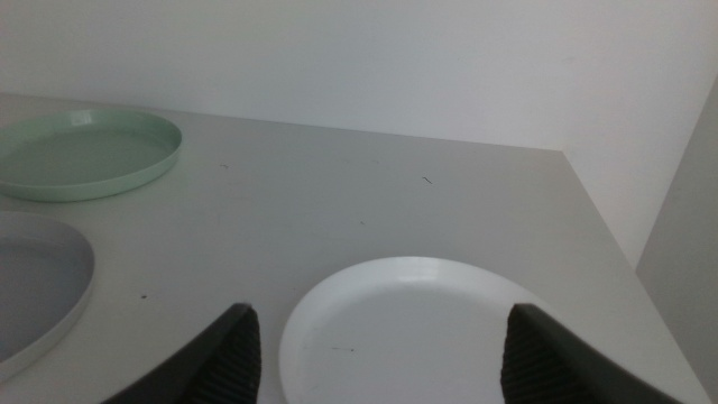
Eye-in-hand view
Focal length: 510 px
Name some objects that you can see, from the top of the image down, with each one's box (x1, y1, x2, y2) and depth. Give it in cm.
- green plate: [0, 110, 182, 202], 53.2 cm
- white plate: [0, 212, 94, 382], 37.8 cm
- white plate: [279, 257, 551, 404], 34.9 cm

